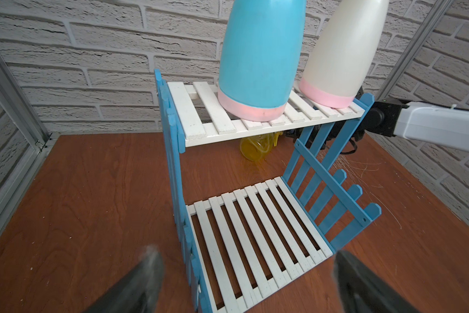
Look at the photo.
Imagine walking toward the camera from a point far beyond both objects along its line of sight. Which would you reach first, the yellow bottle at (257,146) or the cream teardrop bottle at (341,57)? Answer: the yellow bottle
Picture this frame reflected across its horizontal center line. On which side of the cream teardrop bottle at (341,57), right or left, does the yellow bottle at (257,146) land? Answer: left
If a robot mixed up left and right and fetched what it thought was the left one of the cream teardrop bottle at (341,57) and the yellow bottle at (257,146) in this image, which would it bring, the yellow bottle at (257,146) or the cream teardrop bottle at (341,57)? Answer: the cream teardrop bottle
